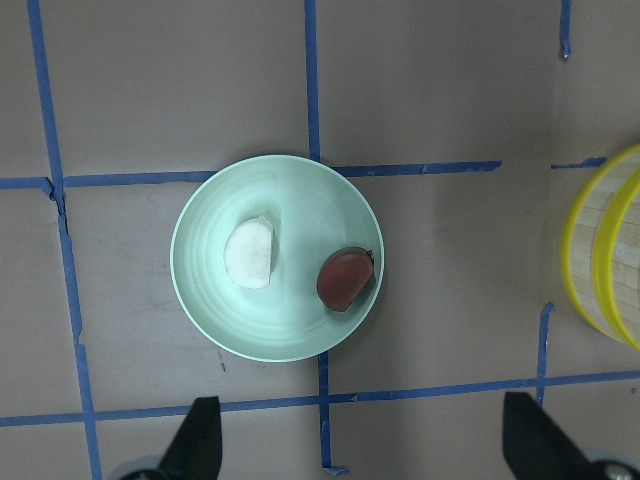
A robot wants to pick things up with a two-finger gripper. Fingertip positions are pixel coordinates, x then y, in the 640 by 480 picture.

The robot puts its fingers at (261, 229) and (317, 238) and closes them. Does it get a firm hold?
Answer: No

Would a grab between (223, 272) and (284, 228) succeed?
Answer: Yes

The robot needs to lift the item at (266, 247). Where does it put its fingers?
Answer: [[214, 247], [282, 248]]

